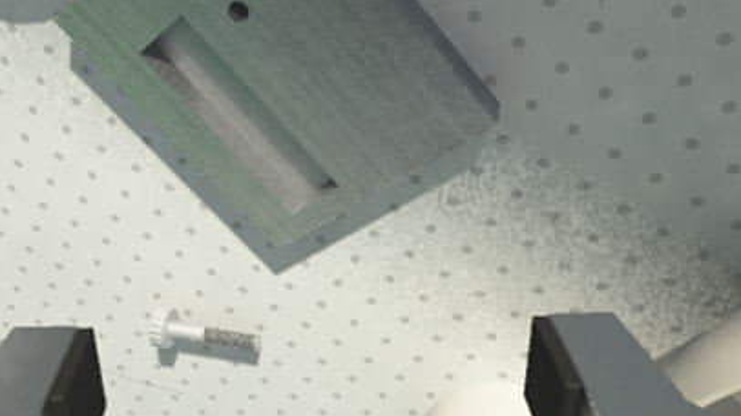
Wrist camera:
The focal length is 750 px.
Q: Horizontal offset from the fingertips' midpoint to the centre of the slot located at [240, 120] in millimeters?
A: 35 millimeters
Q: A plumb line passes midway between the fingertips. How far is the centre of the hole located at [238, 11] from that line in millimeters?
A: 42 millimeters
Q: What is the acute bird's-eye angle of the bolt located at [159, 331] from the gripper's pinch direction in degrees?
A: 2°
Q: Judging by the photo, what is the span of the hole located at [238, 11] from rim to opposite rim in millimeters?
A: 5 millimeters
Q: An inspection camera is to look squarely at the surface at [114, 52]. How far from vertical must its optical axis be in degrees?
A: 0°
